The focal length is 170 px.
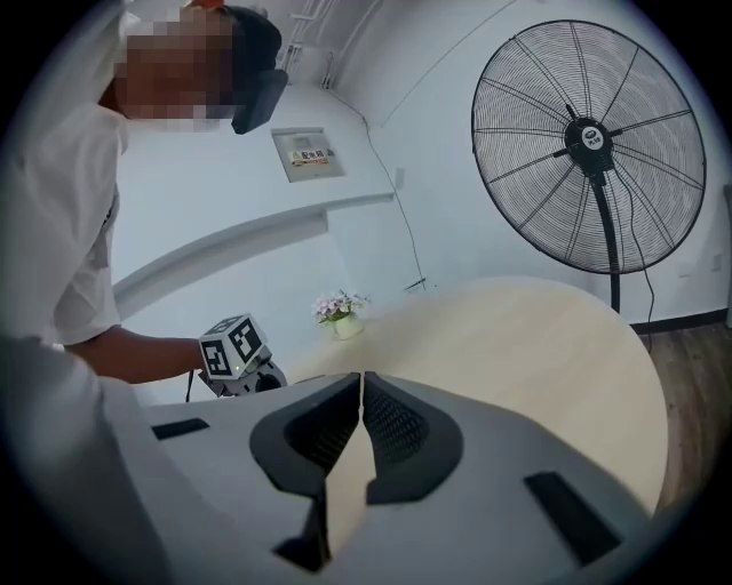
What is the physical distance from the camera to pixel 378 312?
0.79 metres

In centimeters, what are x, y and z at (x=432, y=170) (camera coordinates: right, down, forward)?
(51.3, -90.8, 113.6)

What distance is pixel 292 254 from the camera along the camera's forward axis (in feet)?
3.56

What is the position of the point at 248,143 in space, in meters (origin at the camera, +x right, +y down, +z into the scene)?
(-0.813, -1.007, 0.846)

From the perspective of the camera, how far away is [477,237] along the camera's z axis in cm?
109.9

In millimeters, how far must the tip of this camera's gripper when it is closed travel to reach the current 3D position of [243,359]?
204

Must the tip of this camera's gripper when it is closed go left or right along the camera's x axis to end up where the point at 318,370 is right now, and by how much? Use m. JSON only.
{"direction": "left", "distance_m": 0.125}

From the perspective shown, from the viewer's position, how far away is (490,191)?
502mm

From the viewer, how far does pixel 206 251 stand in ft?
2.67

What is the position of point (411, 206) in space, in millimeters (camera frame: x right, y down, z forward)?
(386, -708, 1382)

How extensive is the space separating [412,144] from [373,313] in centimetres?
138.3

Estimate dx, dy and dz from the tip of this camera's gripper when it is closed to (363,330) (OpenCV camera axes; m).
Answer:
(-0.004, 0.102, 0.518)

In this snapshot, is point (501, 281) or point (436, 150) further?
point (436, 150)

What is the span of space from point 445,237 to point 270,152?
143.7cm

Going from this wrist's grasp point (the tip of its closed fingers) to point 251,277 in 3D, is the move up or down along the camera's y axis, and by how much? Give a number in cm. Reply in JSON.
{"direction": "up", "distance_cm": 12.3}

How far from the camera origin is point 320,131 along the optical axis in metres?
1.17

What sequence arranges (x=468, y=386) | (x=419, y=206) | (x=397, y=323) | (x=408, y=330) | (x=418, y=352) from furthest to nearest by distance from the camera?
(x=419, y=206)
(x=397, y=323)
(x=408, y=330)
(x=418, y=352)
(x=468, y=386)

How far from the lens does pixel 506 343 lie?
0.770ft

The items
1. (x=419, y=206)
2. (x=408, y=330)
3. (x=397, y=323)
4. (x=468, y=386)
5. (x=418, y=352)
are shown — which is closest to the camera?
(x=468, y=386)

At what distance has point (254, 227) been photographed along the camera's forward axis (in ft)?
3.06

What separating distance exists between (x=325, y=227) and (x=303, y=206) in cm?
25.1

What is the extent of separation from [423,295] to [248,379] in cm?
67.9

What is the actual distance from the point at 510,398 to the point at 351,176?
1498mm

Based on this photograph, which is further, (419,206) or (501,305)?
(419,206)

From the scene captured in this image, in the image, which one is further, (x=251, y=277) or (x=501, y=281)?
(x=251, y=277)

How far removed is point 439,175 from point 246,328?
1.48 m

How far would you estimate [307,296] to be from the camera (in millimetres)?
1100
